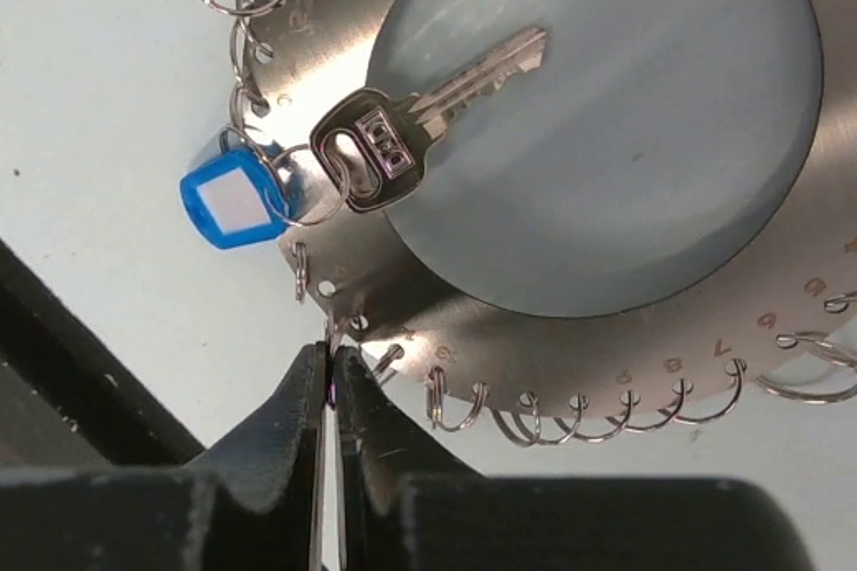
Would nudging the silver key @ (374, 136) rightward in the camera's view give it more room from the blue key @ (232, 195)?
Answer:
yes
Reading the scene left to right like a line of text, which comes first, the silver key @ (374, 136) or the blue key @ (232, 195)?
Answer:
the blue key
